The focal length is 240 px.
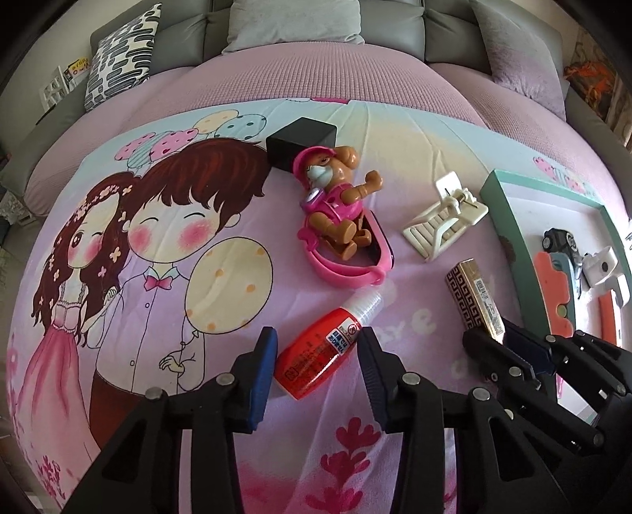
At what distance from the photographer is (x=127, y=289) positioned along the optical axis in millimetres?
146

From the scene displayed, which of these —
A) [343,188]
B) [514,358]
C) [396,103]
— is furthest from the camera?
[396,103]

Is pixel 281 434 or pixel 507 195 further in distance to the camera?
pixel 507 195

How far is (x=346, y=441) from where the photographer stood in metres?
0.106

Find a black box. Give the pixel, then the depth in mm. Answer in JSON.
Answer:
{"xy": [301, 140], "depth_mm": 165}

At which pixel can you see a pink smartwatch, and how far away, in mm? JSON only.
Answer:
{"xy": [355, 269], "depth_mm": 136}

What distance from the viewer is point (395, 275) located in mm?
148

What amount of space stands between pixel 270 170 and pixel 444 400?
0.195 m

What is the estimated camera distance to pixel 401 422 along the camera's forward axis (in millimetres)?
65

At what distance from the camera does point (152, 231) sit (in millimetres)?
164

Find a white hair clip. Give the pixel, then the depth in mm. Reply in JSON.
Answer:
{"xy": [442, 215], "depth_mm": 132}

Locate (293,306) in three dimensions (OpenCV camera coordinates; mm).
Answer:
(-13, 20, 142)

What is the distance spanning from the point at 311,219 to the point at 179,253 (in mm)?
101

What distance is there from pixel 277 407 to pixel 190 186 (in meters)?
0.183

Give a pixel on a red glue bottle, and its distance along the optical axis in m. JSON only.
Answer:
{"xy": [322, 351], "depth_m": 0.114}

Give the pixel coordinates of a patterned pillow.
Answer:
(118, 59)

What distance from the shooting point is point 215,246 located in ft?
0.521

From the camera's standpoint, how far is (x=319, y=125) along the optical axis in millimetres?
182

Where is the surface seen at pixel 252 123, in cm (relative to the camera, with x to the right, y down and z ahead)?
(-6.8, -16.2, 22.4)

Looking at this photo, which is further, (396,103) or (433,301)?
(396,103)

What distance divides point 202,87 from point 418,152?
42.1 centimetres

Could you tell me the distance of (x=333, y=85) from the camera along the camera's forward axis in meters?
0.292
